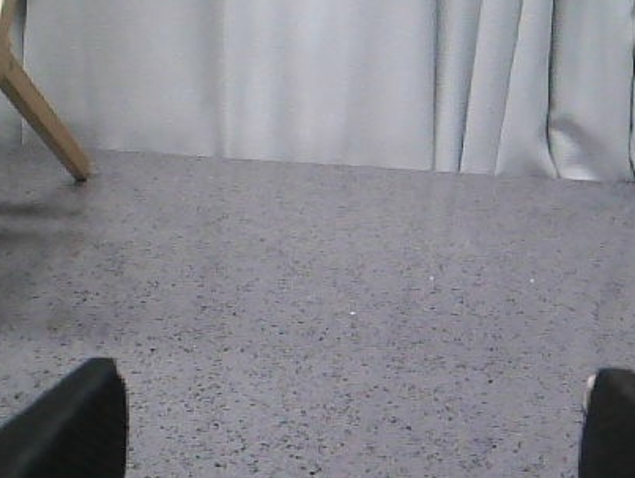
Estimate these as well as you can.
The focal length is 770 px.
The spot at pixel 460,379 has a depth from the camera of 17.4 inches.
Taking depth into account, the spot at pixel 550,333 and the spot at pixel 174,455 are 9.4 inches apart.
The z-distance from the camera to the spot at pixel 211,188 is 25.8 inches.
Of the pair the spot at pixel 336,409 and the spot at pixel 415,13, the one farther out is the spot at pixel 415,13.
Seen from the camera, the spot at pixel 134,166 lies at a depth of 27.1 inches.
The spot at pixel 550,333 appears at a camera distance of 19.0 inches.
Along the camera's viewing axis, the spot at pixel 174,455 is 15.1 inches out.
